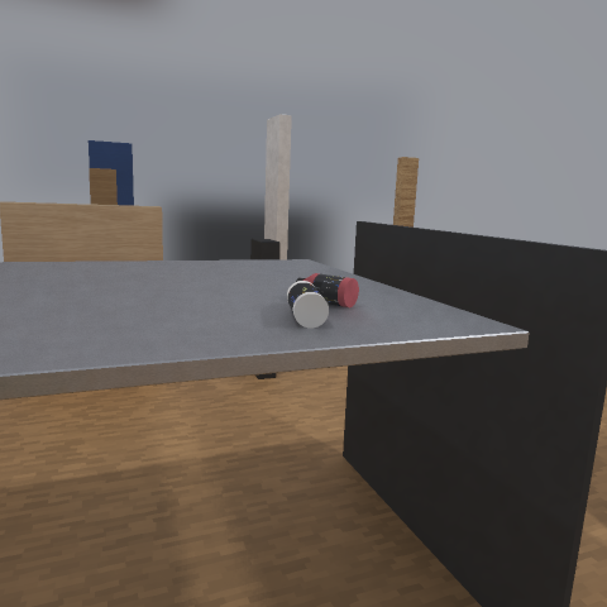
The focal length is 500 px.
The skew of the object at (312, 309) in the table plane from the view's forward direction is 7 deg.
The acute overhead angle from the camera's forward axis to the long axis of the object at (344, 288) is 55 deg.
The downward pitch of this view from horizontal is 12 deg.
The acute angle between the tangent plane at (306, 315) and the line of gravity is 0 deg.
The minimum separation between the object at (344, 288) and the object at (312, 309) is 0.013 meters.
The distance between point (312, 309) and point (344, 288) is 0.162 meters.
